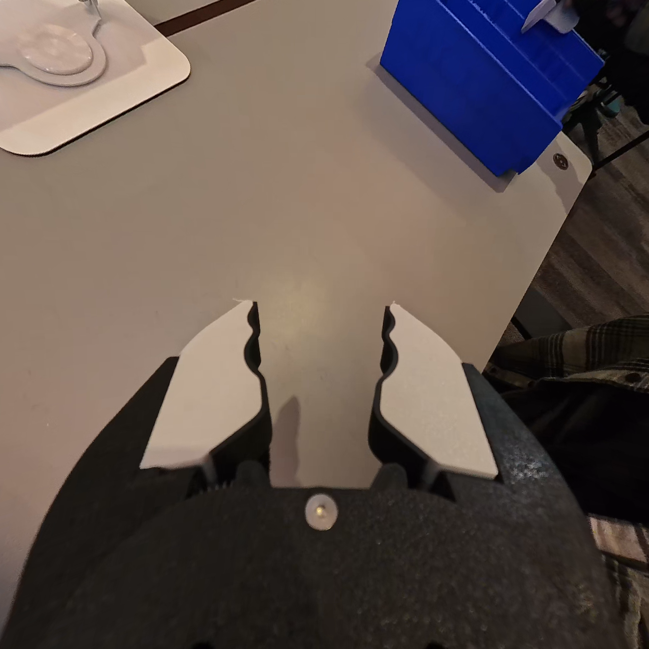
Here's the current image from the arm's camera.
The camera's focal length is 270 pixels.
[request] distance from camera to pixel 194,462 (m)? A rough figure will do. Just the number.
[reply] 0.06
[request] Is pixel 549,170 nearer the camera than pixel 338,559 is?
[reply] no
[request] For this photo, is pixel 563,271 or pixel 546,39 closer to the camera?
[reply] pixel 546,39
